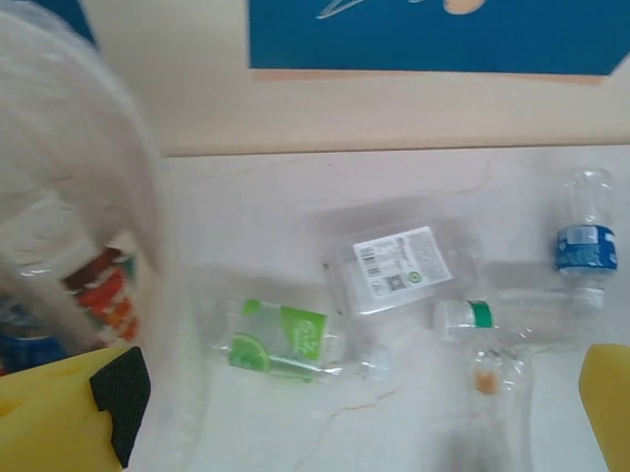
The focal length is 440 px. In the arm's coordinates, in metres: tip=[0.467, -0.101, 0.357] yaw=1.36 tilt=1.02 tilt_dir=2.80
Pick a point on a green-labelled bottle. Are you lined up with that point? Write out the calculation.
Green-labelled bottle: at (277, 337)
Where the gripper would land if lowered straight down: (285, 450)
Gap right in the picture ≈ -0.015 m
Gap up in the picture ≈ 0.081 m
Picture right, in the arm's axes = (cos(yaw), sin(yaw)) = (cos(1.36), sin(1.36)) = (0.209, 0.978)
Picture up, in the arm's axes = (-sin(yaw), cos(yaw)) = (-0.978, 0.209)
Move = gap right × picture right + gap up × picture up = -0.015 × (0.209, 0.978) + 0.081 × (-0.978, 0.209) = (-0.082, 0.002) m
Target = tip + move = (0.467, -0.101) + (-0.082, 0.002) = (0.385, -0.099) m
Length of the move = √((-0.082)² + 0.002²) = 0.082 m
Lined up (within 0.02 m)? 0.082 ≥ 0.02, so no
